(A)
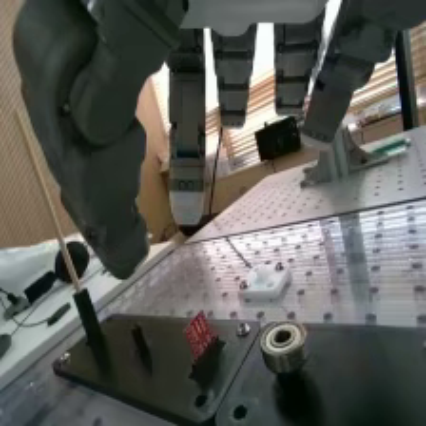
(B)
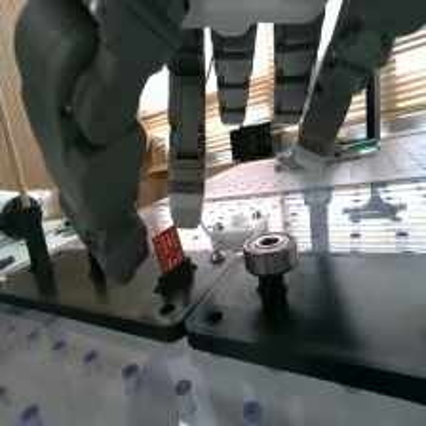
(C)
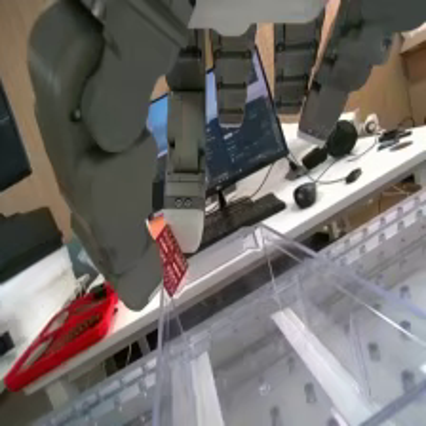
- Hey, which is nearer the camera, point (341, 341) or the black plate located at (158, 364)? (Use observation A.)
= point (341, 341)
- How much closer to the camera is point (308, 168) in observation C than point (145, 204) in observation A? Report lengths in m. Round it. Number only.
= 2.25
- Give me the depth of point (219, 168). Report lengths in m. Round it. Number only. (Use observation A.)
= 3.06
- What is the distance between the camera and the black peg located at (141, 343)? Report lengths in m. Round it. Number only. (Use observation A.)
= 0.21
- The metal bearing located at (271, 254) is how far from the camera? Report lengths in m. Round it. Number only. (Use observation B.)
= 0.11
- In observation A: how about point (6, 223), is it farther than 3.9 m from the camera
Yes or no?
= No.
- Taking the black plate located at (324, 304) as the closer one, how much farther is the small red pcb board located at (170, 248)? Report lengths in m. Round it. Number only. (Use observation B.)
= 0.05
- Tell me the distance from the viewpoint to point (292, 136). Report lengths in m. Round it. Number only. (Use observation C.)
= 1.00
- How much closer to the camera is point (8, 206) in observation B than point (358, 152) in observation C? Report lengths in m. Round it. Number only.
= 0.13
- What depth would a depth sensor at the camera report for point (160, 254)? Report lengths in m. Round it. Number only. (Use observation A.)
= 0.79
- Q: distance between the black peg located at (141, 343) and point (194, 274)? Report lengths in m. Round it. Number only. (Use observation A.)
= 0.12
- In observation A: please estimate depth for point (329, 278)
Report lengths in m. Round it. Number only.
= 0.21
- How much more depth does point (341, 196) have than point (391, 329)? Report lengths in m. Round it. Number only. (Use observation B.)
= 0.18
